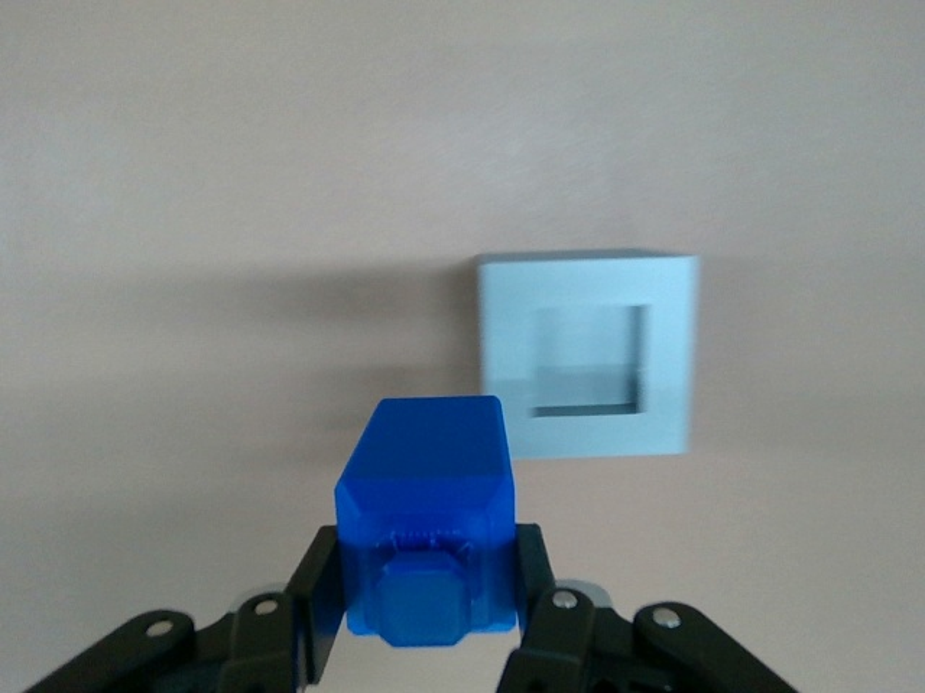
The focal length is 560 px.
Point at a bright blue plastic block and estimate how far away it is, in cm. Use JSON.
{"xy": [425, 487], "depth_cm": 14.5}
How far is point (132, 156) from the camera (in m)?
0.30
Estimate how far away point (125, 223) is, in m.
0.31
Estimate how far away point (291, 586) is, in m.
0.12
